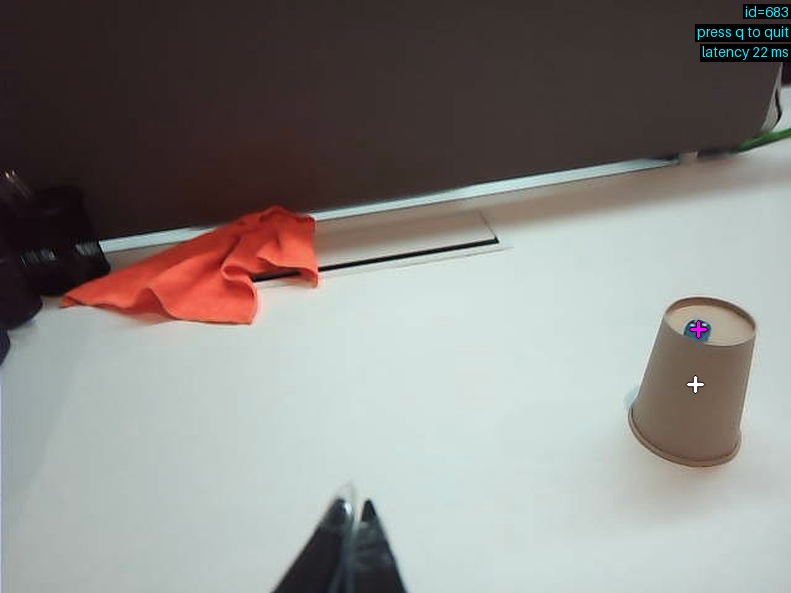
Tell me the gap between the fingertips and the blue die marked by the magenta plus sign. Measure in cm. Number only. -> 30.6
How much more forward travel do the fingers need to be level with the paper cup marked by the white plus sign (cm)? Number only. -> 21.7
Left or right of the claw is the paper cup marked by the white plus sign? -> right
